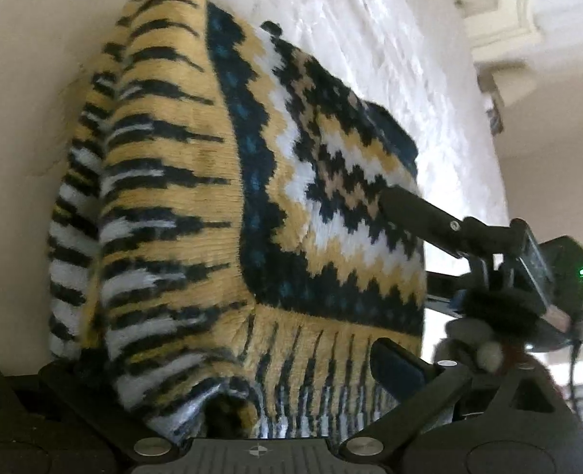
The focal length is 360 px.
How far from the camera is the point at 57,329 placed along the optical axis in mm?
80

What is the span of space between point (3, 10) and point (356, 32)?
32.8 cm

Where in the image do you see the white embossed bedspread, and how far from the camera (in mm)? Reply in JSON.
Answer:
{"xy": [334, 22], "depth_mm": 281}

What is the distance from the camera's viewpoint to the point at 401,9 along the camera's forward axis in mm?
573

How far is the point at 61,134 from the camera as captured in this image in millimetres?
92

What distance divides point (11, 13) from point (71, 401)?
123mm

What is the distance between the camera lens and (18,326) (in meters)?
0.075

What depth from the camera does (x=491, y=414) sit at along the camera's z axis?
64mm

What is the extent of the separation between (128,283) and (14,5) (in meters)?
0.107

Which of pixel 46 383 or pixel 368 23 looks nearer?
pixel 46 383

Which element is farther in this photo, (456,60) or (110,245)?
(456,60)

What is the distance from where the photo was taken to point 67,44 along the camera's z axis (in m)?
0.094

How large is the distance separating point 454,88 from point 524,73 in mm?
1077

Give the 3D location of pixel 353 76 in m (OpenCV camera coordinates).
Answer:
(0.055, -0.138, 0.285)

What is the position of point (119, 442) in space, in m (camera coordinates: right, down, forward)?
(-0.033, 0.040, 0.055)

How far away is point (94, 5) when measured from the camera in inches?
4.01

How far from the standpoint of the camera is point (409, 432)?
0.209 ft

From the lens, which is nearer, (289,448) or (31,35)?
(289,448)
